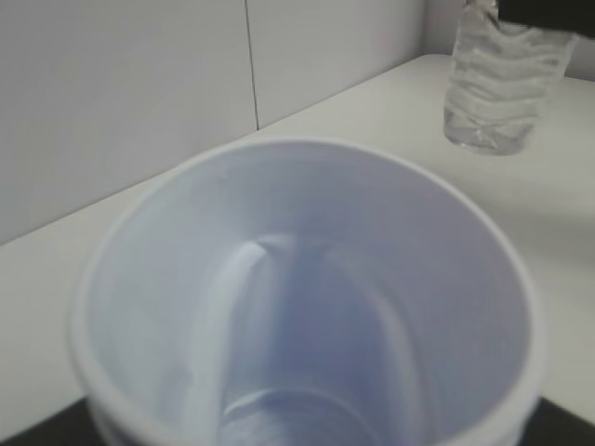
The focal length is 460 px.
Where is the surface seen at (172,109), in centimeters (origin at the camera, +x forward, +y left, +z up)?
(42.7, 11.7, 9.2)

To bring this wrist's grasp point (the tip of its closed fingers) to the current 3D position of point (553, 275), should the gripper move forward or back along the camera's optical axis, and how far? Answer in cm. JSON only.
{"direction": "forward", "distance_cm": 19.7}

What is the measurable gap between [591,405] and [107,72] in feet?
1.285

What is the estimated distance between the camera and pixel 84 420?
0.067 m

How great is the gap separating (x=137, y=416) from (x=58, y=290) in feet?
0.951

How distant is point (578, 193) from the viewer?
40.2 centimetres

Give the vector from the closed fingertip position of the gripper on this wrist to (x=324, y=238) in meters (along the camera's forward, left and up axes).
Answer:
(-0.003, -0.005, 0.024)

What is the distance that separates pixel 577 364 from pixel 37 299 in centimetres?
33.7

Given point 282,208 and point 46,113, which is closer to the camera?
point 282,208

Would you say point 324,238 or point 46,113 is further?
point 46,113

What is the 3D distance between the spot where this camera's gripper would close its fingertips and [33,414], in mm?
202

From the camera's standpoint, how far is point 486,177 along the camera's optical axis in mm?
429

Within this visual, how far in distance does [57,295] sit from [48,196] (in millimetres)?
100

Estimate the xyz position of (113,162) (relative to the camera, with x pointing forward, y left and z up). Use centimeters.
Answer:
(40.5, 16.2, 4.1)

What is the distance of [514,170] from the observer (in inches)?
17.21

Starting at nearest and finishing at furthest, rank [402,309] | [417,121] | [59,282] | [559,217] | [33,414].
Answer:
[402,309] → [33,414] → [59,282] → [559,217] → [417,121]

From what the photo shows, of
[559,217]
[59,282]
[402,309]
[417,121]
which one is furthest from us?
[417,121]

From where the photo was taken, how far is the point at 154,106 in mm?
412

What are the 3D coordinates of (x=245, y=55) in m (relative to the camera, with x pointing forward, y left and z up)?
(0.465, 0.053, 0.155)

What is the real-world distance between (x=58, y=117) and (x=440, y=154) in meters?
0.350

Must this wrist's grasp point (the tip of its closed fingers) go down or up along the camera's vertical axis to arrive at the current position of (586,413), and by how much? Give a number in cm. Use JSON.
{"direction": "down", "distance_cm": 7.2}

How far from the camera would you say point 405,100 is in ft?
1.940

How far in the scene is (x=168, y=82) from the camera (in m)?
0.412

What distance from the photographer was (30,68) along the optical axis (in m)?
0.327

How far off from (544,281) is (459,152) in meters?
0.190

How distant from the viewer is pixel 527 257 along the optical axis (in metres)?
0.334

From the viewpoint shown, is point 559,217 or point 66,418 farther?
point 559,217
